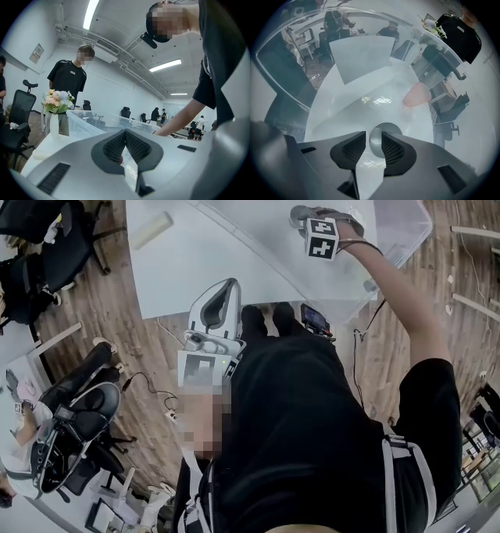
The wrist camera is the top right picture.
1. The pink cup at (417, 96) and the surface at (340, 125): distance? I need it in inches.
about 12 inches
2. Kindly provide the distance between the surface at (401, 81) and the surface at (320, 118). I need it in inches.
about 17 inches
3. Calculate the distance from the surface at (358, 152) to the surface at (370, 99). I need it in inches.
about 7 inches
